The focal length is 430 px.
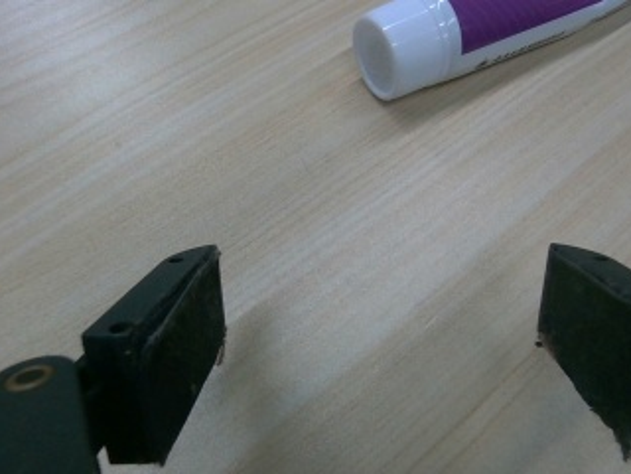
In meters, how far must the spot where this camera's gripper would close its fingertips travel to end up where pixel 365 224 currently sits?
0.019

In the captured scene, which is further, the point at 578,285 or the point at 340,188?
the point at 340,188

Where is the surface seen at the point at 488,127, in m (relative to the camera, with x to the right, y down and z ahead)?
(0.058, -0.037, 0.140)

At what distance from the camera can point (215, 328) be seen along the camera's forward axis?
0.094 m

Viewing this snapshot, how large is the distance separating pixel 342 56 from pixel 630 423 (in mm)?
140

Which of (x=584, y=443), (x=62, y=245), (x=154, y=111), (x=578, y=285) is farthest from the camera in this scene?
(x=154, y=111)

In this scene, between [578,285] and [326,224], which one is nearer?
[578,285]

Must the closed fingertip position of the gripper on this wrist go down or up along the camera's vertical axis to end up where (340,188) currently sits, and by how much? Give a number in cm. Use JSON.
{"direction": "up", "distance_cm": 2.3}

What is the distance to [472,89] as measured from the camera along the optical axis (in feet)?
0.484

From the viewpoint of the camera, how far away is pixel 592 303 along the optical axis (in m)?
0.072

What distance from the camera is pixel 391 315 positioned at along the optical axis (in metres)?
0.116

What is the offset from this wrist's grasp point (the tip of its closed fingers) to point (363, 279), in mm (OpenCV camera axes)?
(-5, 4, 8)

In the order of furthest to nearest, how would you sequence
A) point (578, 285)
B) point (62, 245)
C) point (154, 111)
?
point (154, 111), point (62, 245), point (578, 285)

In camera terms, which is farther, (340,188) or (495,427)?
(340,188)

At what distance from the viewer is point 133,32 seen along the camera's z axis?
169mm

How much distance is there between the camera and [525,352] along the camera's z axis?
109mm

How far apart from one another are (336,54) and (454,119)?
5.1cm

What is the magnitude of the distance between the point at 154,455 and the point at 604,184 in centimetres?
14.0

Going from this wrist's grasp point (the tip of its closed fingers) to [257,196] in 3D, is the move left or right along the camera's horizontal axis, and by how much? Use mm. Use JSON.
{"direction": "left", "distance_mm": 36}

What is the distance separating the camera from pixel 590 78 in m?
0.147

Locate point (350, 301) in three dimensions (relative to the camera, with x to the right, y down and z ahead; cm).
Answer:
(1.0, 1.8, 11.8)

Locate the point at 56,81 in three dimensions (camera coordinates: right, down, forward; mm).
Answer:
(-92, -55, 159)

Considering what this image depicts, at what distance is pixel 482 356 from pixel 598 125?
9.2 centimetres

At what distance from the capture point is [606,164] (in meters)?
0.131

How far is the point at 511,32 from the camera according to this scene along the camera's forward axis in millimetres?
132

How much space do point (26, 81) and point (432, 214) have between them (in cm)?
15.0

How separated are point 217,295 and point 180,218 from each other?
4.8cm
